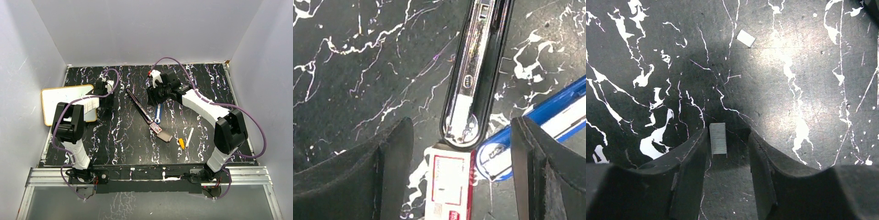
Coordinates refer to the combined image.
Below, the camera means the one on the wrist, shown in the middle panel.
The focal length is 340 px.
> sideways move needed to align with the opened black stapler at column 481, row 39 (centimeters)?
1.1 centimeters to the right
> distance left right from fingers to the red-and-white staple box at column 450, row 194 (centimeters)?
1.7 centimeters to the left
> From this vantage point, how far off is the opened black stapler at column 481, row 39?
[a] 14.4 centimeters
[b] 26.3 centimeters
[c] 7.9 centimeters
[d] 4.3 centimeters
b
